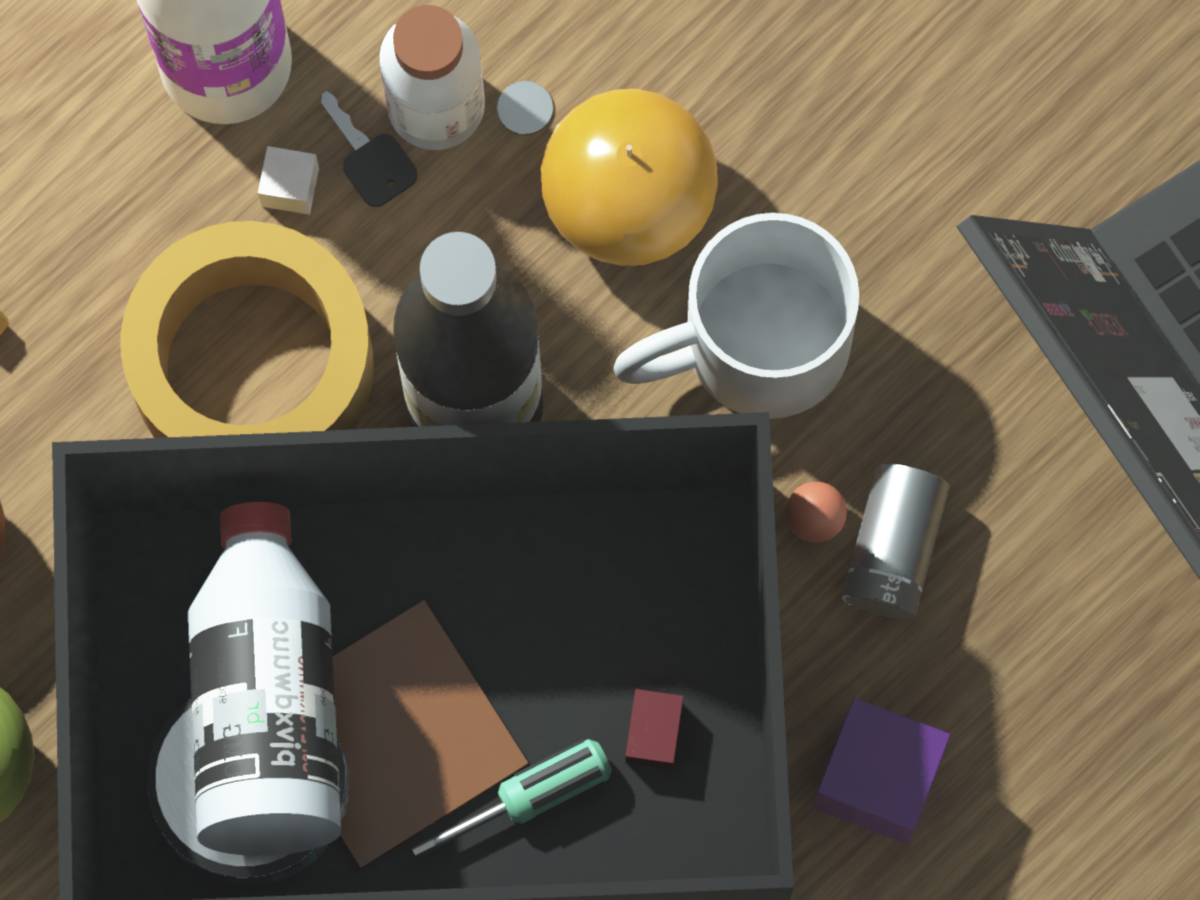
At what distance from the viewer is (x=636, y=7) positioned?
2202 millimetres

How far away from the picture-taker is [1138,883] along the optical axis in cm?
211.0

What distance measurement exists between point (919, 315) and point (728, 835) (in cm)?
24.9

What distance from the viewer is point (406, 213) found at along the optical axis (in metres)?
2.181

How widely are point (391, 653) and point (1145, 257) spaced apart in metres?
0.378

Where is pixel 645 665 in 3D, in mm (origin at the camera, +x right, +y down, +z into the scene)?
(20, 94, 2130)

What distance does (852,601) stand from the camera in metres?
2.124

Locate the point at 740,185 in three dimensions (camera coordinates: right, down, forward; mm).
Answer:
(63, -119, 2183)

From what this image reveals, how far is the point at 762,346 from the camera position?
2.162 meters

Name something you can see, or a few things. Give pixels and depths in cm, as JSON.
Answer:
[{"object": "block", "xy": [288, 180], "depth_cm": 216.2}]

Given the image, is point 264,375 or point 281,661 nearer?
point 281,661

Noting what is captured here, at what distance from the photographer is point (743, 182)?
7.163ft

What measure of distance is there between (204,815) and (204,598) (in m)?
0.094

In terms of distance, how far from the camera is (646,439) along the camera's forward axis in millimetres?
2052

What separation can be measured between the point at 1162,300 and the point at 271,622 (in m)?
0.428

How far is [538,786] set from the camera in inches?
82.60
